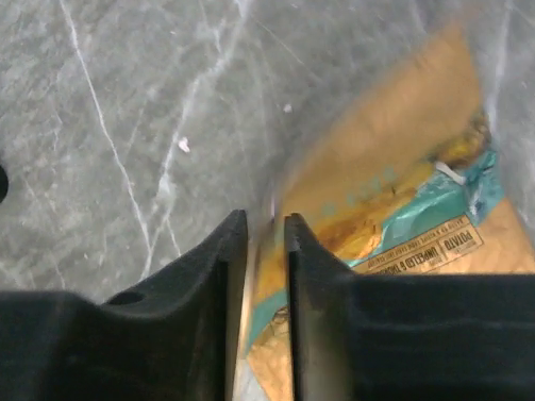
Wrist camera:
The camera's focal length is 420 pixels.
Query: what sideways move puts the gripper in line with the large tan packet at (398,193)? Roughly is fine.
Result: 7 cm to the right
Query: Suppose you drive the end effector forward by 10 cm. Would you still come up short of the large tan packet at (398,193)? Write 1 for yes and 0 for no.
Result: 0
